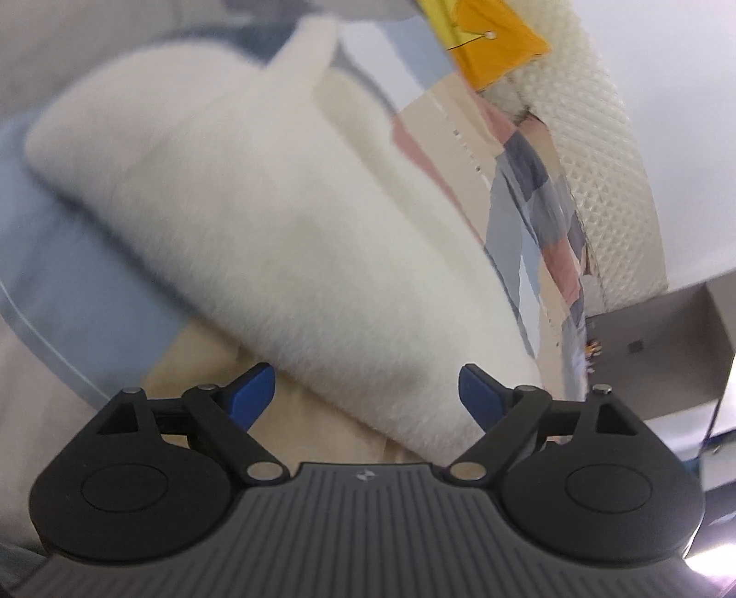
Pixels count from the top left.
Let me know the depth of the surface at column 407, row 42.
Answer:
60.1 centimetres
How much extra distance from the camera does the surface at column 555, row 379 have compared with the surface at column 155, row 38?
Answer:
64.0 centimetres
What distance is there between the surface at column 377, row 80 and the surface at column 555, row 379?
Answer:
82.0 centimetres
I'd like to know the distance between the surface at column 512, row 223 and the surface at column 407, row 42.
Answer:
48.9 centimetres
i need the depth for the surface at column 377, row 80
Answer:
43.9 centimetres
